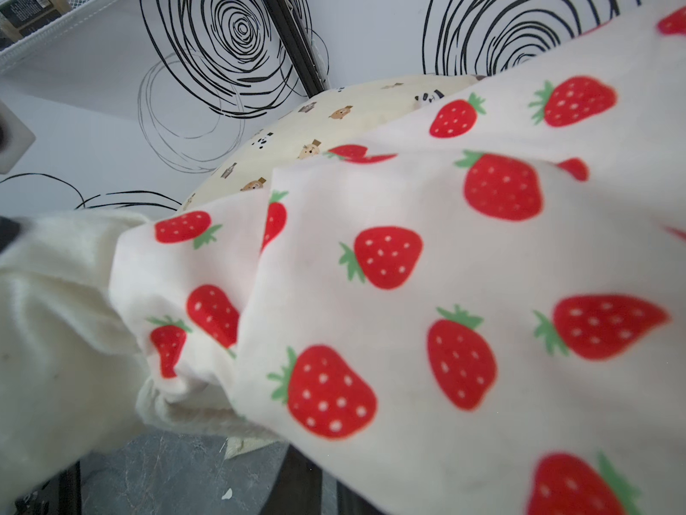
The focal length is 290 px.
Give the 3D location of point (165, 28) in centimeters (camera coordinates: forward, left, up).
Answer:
(48.1, 30.8, 36.9)

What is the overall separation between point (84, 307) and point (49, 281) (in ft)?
0.035

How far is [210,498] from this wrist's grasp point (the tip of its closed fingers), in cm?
23.6

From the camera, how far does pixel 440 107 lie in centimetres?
11.7

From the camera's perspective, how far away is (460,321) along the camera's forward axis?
70mm

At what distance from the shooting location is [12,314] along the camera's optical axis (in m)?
0.069

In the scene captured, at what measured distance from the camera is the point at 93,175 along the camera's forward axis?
18.03 inches

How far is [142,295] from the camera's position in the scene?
0.265ft

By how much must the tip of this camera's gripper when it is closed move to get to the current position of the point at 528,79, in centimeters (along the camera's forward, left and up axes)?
(0.9, -6.9, 10.8)

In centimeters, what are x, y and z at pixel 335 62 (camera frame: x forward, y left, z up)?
(64.5, 1.7, 40.7)

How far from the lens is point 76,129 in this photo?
43.2 centimetres

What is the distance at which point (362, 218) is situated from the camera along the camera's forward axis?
0.083 m

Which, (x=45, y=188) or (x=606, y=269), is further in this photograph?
(x=45, y=188)

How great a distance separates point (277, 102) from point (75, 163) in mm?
398

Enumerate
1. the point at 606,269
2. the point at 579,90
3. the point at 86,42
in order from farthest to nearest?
the point at 86,42, the point at 579,90, the point at 606,269

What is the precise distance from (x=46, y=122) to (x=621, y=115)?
0.634m

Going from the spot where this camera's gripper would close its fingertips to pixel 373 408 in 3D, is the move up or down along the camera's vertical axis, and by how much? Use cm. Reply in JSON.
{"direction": "up", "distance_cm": 2.0}

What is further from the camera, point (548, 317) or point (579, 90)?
point (579, 90)

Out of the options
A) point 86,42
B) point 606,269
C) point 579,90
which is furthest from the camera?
point 86,42

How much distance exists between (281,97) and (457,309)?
2.297 ft

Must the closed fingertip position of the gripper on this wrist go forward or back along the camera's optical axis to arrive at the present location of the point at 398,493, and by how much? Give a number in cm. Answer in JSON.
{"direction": "back", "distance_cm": 3.8}

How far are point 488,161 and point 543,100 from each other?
0.037 meters

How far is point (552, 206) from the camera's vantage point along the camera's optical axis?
77mm

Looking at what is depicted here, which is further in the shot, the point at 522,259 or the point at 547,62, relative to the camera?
the point at 547,62

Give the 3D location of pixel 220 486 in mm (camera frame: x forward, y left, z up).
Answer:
(247, 108, -187)

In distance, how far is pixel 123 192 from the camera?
0.491m

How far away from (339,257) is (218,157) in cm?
60.4
